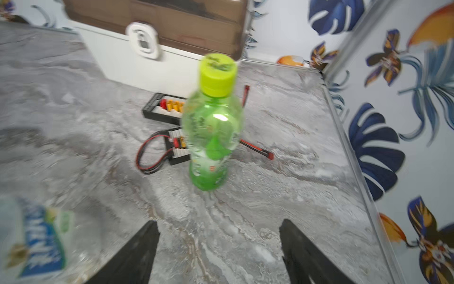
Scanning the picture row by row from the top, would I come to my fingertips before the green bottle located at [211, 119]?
no
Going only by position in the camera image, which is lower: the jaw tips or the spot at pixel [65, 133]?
the jaw tips
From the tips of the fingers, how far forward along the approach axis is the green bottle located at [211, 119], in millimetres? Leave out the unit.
67
